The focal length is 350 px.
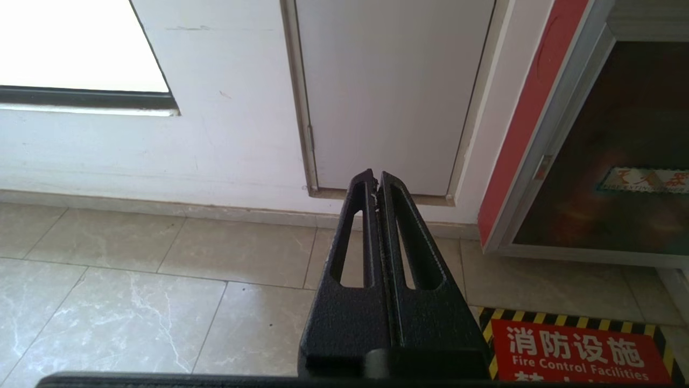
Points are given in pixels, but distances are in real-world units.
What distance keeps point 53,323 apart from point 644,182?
6.434 feet

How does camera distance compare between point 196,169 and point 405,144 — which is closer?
point 405,144

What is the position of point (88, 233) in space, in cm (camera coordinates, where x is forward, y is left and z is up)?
(153.3, 114.9, -17.8)

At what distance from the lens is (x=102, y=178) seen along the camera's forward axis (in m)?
1.475

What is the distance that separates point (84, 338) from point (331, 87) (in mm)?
1226

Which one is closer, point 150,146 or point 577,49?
point 577,49

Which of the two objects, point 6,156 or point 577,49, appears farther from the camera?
point 6,156

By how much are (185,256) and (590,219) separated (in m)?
1.461

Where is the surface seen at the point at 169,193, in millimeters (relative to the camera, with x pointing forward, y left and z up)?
(1489, 758, 3)

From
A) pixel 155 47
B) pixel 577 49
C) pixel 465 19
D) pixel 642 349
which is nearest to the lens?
pixel 577 49

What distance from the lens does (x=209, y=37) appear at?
3.205 feet

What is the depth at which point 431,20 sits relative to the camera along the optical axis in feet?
2.980

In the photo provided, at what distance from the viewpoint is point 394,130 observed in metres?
1.168

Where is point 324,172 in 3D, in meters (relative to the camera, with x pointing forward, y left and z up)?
(1.342, 0.084, 0.084)

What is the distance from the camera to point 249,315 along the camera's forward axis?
1.252 meters

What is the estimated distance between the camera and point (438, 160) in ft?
4.056

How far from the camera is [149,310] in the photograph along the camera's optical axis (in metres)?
1.276

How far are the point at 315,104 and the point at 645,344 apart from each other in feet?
4.364

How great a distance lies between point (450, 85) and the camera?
40.53 inches

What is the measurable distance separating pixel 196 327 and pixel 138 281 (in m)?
0.341

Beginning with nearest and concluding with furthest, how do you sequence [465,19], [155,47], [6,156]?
[465,19], [155,47], [6,156]

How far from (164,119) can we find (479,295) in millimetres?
1285

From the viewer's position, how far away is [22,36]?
1131 mm
